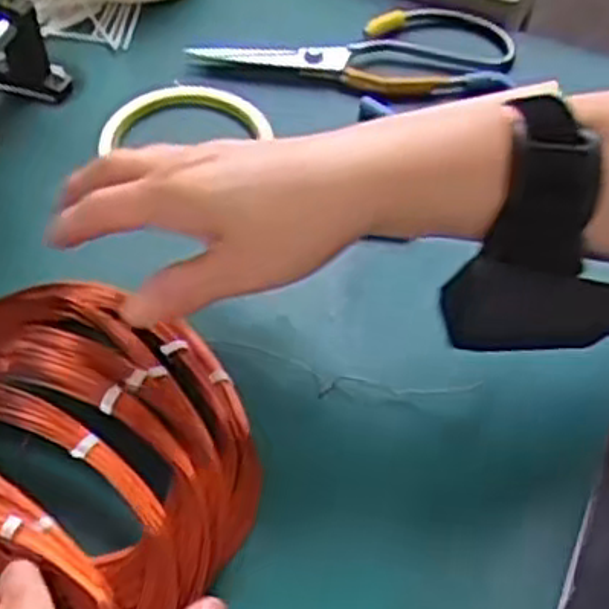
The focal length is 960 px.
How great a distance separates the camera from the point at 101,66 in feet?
1.869

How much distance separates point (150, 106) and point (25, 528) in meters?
0.264

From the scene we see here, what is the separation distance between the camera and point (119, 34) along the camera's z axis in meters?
0.587

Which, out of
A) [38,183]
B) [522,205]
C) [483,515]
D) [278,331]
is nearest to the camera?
[522,205]

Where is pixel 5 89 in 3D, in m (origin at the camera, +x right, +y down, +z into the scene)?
(-0.171, -0.123, 0.557)

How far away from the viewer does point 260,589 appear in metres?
0.388

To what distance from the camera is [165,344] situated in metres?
0.434

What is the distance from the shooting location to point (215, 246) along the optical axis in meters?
0.365

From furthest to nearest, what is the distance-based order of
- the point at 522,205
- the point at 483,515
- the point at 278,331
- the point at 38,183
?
the point at 38,183
the point at 278,331
the point at 483,515
the point at 522,205

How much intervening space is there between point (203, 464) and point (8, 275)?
7.07 inches

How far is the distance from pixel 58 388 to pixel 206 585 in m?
0.103

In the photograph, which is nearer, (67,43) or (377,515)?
(377,515)

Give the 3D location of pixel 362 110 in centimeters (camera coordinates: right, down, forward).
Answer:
(3.3, -11.1, 54.8)

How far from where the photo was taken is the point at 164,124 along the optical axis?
1.797 feet

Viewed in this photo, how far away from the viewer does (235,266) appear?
36.9 centimetres

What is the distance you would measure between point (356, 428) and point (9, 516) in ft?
0.490

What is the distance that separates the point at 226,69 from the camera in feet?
1.864

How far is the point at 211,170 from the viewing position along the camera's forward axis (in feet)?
1.196

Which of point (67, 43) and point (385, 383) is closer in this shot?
point (385, 383)

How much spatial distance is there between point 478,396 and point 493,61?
0.835 ft

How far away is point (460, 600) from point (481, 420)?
80 mm

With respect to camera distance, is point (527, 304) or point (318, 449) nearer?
point (527, 304)

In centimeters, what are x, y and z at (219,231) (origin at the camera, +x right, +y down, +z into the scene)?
(-3.2, -2.8, 36.2)
